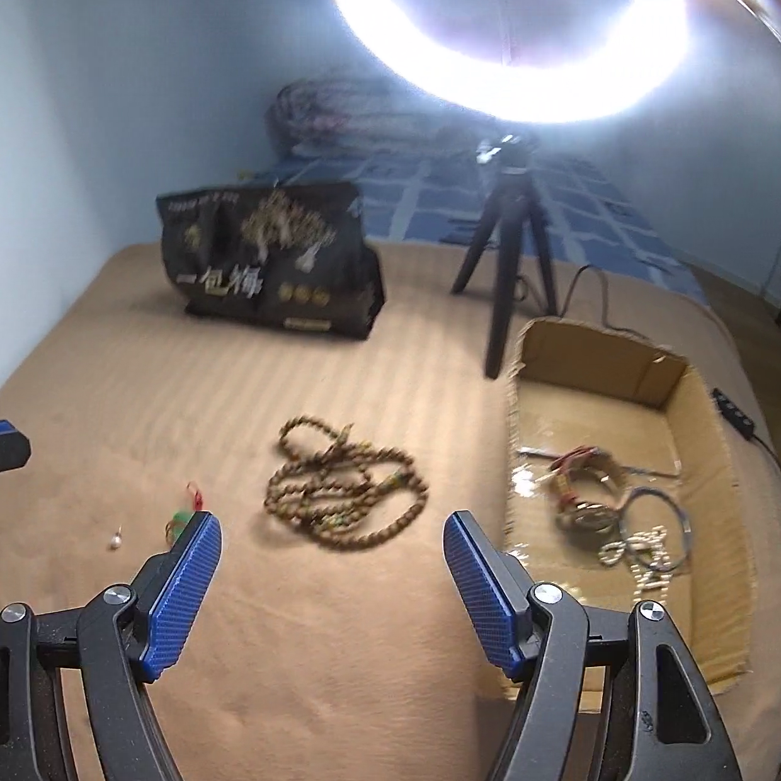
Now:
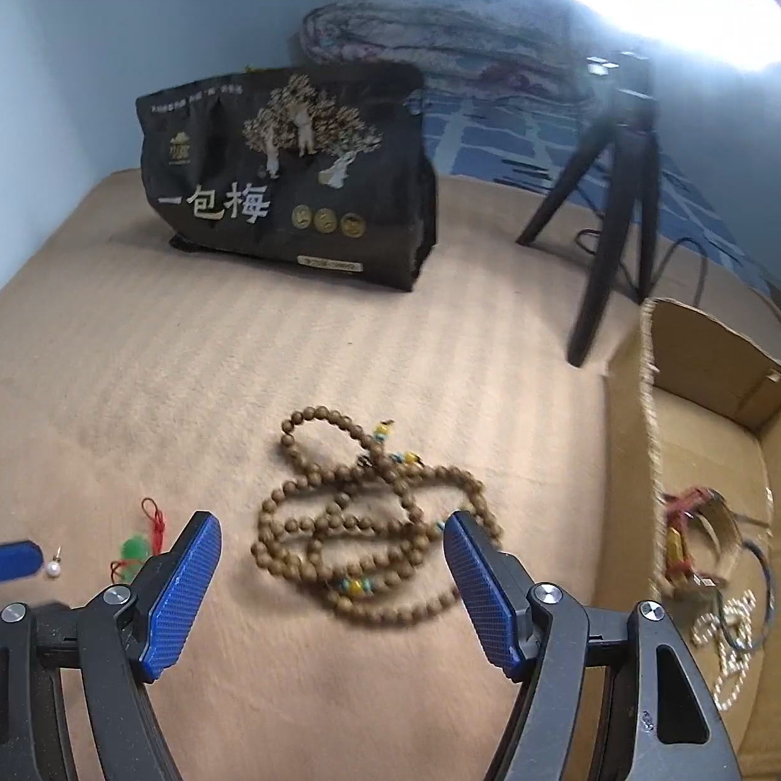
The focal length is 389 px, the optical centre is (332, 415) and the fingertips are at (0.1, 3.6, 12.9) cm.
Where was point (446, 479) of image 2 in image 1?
[389, 456]
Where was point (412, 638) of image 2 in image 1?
[371, 554]
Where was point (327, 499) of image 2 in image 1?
[311, 474]
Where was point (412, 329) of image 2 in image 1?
[366, 365]
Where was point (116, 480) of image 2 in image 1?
[164, 477]
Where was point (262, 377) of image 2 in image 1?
[264, 405]
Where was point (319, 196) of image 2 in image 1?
[296, 277]
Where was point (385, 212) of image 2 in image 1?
[341, 286]
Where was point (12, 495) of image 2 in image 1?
[73, 498]
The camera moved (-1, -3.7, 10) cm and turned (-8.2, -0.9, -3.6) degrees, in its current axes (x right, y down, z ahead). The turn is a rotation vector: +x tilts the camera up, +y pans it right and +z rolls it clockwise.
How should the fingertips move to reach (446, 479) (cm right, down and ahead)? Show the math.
Same point in image 1: (389, 456)
Lens distortion: small
Corrected for the turn = (389, 456) rotated by (8.2, 0.9, 3.6) degrees = (394, 404)
Shift in y = 404 − 479 = -75 px
Pixels from centre = 404 − 415 = -11 px
Depth = (focal length × move down − pixels from centre × move ahead) ÷ shift = (389 × (-3.7) − (-11) × 10) ÷ (-75) = (-1439.3 − (-110)) ÷ (-75) = -1329.3 ÷ (-75) = 17.7 cm
Right of the camera ≈ 5.4 cm
Down from the camera ≈ 3.1 cm
From the fingertips = (right, down, depth) − fingertips = (5.4, 3.1, 17.7) − (0.1, 3.6, 12.9) = (5.3, -0.5, 4.8) cm
Between the fingers? no
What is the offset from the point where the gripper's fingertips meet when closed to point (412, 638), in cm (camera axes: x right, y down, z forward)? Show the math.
Same point in image 1: (371, 554)
Lens distortion: too large to triangulate
Depth ≈ 13.9 cm
Right of the camera ≈ 3.3 cm
Down from the camera ≈ 9.2 cm
From the fingertips = (right, down, depth) − fingertips = (3.3, 9.2, 13.9) − (0.1, 3.6, 12.9) = (3.2, 5.6, 1.0) cm
Between the fingers? no
